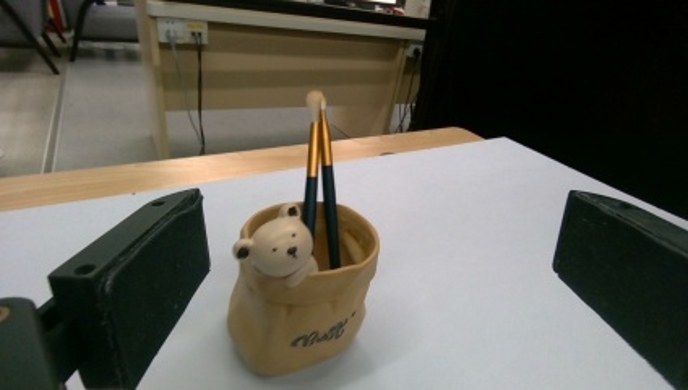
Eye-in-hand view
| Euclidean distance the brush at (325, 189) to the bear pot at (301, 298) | 7.3cm. |
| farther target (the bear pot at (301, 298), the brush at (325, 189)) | The brush. |
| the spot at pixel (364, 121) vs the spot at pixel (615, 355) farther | The spot at pixel (364, 121). |
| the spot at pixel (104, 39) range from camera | 316.2cm. |
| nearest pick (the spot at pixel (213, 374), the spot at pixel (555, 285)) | The spot at pixel (213, 374). |
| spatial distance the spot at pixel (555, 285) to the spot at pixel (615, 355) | 6.8cm. |
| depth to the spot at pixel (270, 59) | 153.2cm. |
